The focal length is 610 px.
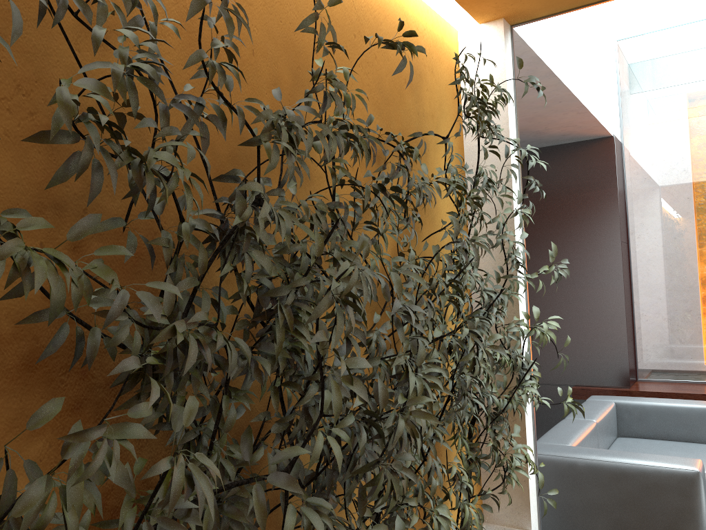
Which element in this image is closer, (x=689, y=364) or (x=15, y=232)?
(x=15, y=232)

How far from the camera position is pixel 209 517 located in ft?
3.55

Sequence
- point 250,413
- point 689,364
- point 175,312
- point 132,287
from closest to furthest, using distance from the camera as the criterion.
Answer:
point 175,312, point 132,287, point 250,413, point 689,364

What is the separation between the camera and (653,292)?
19.9 ft

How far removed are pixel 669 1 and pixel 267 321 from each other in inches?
210

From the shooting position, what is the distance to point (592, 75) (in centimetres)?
515

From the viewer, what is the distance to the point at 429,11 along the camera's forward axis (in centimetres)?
299

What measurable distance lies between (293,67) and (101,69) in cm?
75

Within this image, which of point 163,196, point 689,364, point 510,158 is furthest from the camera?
point 689,364

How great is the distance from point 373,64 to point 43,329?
1.71 m

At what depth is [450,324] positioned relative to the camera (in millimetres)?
2970

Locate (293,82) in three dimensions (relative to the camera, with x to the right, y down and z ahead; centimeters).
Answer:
(-20, -60, 201)

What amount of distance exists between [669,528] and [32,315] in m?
3.23

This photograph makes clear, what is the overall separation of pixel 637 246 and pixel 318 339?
582 cm

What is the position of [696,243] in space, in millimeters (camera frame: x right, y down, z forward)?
(3299, -202, 5881)

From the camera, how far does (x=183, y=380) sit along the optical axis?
1.27m

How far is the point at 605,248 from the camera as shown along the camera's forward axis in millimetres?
5869

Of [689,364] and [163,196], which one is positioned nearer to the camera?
[163,196]

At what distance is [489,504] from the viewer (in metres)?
3.16

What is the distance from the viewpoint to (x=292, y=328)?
1.35 metres

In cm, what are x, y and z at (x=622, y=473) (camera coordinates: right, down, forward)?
(143, 110, 324)

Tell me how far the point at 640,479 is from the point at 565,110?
292cm

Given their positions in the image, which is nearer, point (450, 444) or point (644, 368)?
point (450, 444)
